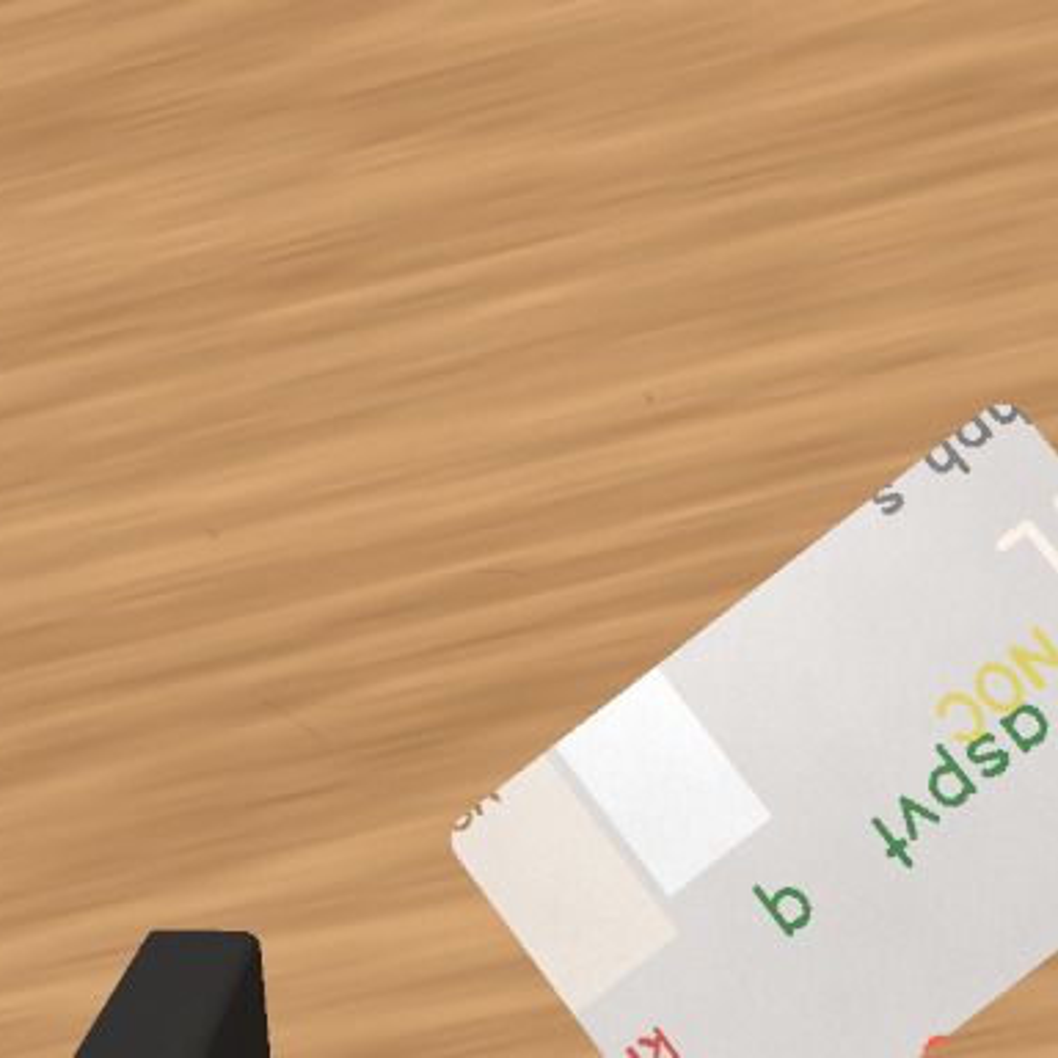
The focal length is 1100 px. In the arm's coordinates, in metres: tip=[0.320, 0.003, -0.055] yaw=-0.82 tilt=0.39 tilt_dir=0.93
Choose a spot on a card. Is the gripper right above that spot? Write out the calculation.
Card: pixel (877, 775)
Where the gripper would land: (703, 913)
Gap right in the image ≈ 0.020 m
Gap up in the image ≈ 0.017 m
Image right, in the arm's axes = (cos(yaw), sin(yaw)) = (cos(-0.82), sin(-0.82)) = (0.682, -0.731)
Image up, in the arm's axes = (-sin(yaw), cos(yaw)) = (0.731, 0.682)
Move = gap right × image right + gap up × image up = 0.020 × (0.682, -0.731) + 0.017 × (0.731, 0.682) = (0.026, -0.003) m
Goal = tip + move = (0.320, 0.003) + (0.026, -0.003) = (0.346, 0.000) m
Distance to move = √(0.026² + (-0.003)²) = 0.026 m
Lined up (within 0.02 m)? 0.026 ≥ 0.02, so no
